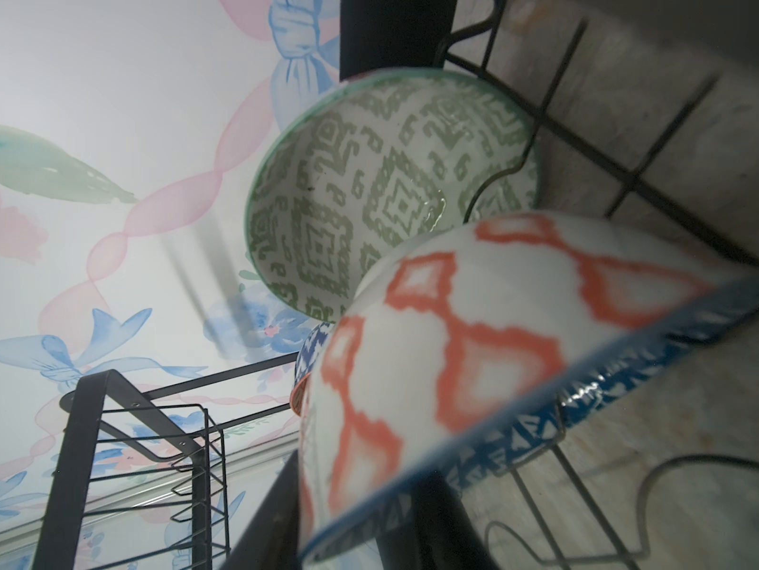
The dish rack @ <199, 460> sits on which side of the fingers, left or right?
Left
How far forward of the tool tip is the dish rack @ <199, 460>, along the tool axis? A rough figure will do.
17cm
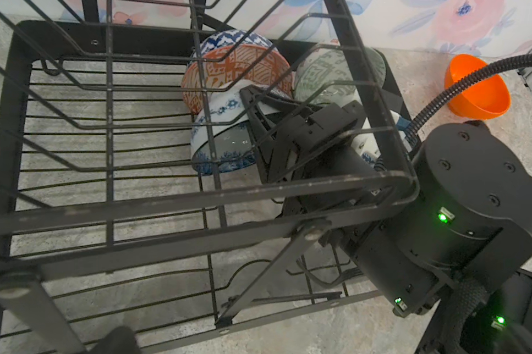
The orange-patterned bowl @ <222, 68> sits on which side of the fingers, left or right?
Left
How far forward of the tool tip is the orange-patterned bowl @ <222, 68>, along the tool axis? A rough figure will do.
30cm
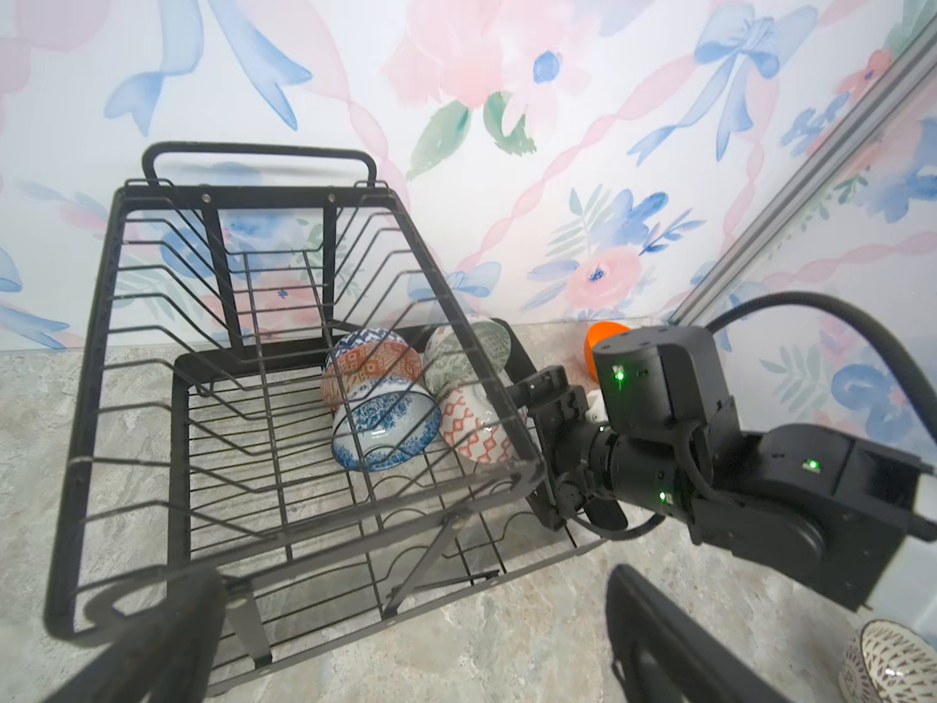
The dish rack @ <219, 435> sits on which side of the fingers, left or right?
Left
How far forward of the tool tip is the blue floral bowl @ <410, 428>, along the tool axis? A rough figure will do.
29cm
